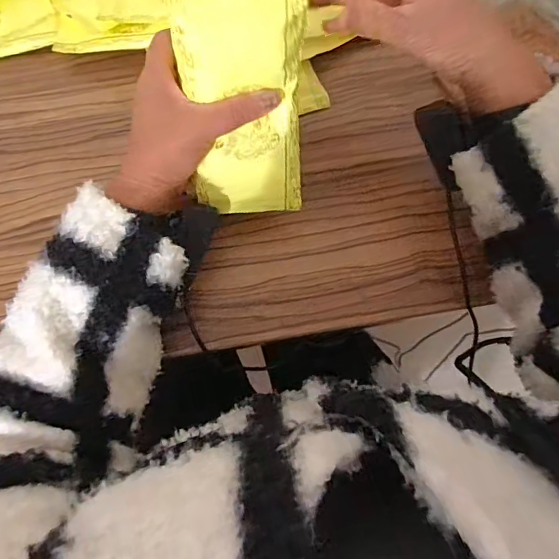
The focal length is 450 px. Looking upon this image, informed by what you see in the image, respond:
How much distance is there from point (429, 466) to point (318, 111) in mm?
355

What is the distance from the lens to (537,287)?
14.01 inches

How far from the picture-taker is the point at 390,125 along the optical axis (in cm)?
43.3

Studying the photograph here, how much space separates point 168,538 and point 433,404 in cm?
13.9

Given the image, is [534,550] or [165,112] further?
[165,112]

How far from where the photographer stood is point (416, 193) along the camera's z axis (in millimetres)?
412

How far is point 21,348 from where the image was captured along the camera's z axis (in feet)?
1.00

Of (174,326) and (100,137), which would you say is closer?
(174,326)

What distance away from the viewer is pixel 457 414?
0.25 metres

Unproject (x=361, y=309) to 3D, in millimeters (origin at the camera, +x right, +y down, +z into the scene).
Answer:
(68, 22, 400)

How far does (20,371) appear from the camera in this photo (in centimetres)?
30.3

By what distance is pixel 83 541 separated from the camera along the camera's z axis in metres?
0.19

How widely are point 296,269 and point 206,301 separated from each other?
0.273 ft

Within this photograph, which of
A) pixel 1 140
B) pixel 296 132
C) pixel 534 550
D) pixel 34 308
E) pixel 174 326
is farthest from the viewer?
pixel 1 140

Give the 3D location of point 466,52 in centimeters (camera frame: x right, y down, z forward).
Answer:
(12.8, -15.7, 30.4)

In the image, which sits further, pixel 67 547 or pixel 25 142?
pixel 25 142

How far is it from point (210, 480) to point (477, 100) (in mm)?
294

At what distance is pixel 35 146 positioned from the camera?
435 mm

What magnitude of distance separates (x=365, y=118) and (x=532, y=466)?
1.053ft

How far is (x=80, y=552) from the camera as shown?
19.0cm

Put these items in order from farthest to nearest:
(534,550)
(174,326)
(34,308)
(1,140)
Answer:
1. (1,140)
2. (174,326)
3. (34,308)
4. (534,550)

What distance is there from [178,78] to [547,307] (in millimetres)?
320

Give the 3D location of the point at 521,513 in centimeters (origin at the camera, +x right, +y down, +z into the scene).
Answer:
(9.8, 9.3, 21.0)
